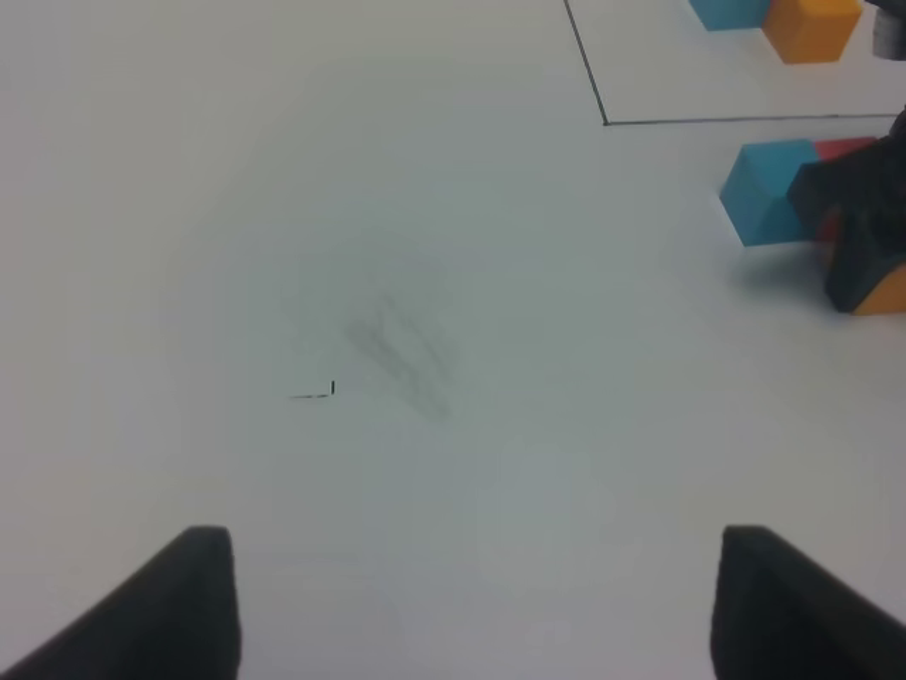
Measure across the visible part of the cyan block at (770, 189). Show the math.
Actual size ≈ 5.1 cm
Edges: (766, 144), (775, 242)
Size in the image = √((775 − 766)² + (242 − 144)²) = 98 px
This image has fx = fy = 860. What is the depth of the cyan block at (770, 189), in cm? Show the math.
Depth = focal length × actual size / size in the image = 860 × 5.1 / 98 = 44.8 cm
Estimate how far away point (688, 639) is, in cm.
33.5
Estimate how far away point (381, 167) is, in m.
0.475
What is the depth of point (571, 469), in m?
0.375
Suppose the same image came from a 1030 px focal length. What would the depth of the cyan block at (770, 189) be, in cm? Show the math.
Depth = focal length × actual size / size in the image = 1030 × 5.1 / 98 = 53.6 cm
